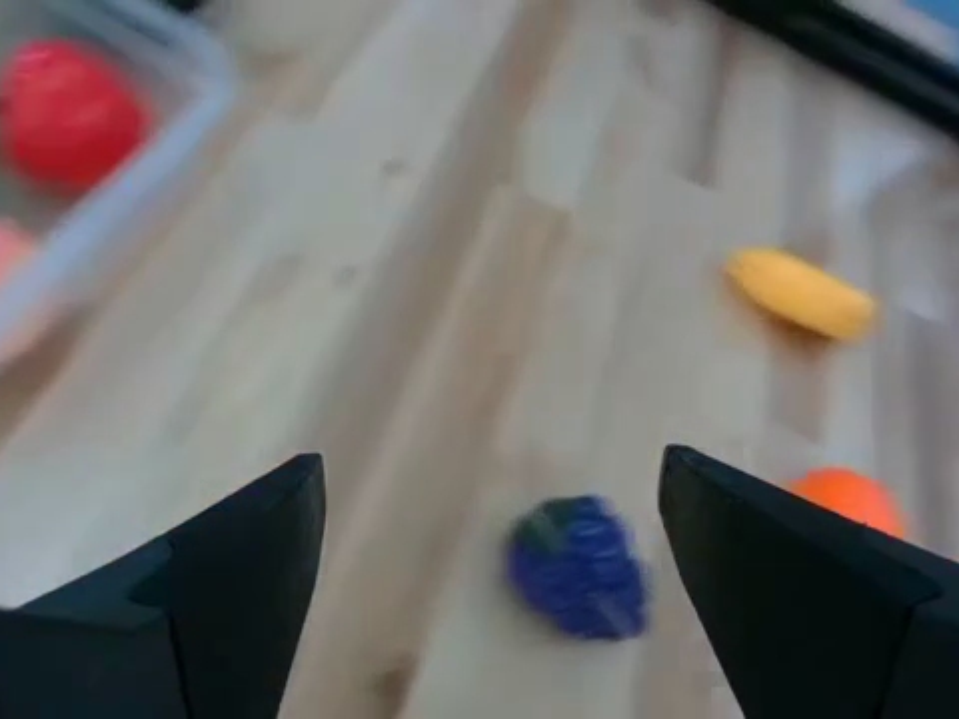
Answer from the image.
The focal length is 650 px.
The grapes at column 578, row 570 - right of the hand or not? Yep
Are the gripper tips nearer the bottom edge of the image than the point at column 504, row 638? Nope.
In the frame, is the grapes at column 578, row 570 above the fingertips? Nope.
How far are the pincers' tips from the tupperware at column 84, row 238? I'd put it at 17.3 centimetres.
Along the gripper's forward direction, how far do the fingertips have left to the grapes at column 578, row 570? 9.8 centimetres from the fingertips.
